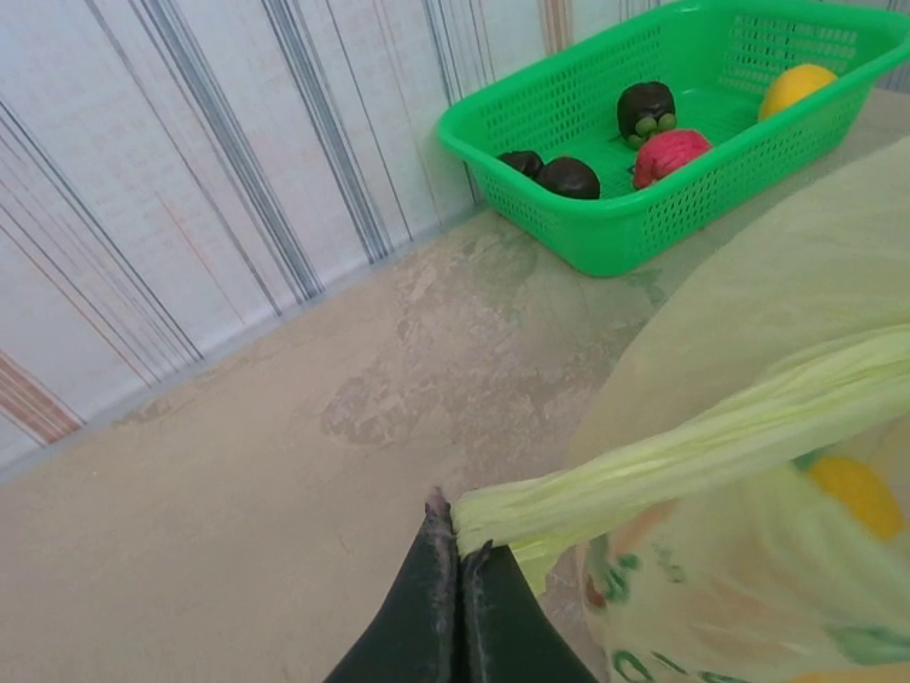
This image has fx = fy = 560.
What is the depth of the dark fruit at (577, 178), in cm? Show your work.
Physical span: about 5.3 cm
Opposite edges: (541, 170), (599, 184)
Apparent span = sqrt((599 - 541)^2 + (184 - 170)^2) = 60 px
Distance = focal length * physical span / apparent span = 560 * 5.3 / 60 = 49.5 cm
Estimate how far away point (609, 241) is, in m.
0.421
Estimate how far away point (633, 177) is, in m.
0.501
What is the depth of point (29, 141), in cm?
39.9
